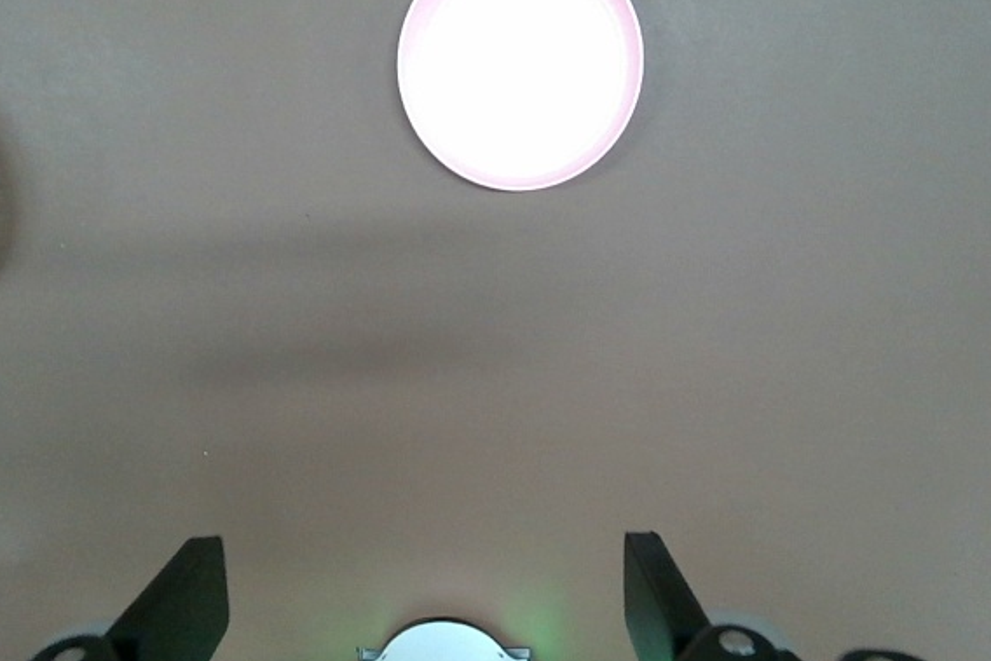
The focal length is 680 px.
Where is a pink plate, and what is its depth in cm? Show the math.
Pixel: (522, 47)
Edges: (398, 61), (642, 61)
Apparent size = 642 - 398 = 244 px
Actual size ~ 19.6 cm
Depth = focal length * actual size / apparent size = 680 * 19.6 / 244 = 54.6 cm
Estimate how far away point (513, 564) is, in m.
0.687
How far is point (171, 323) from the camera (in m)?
0.632
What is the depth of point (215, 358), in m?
0.640
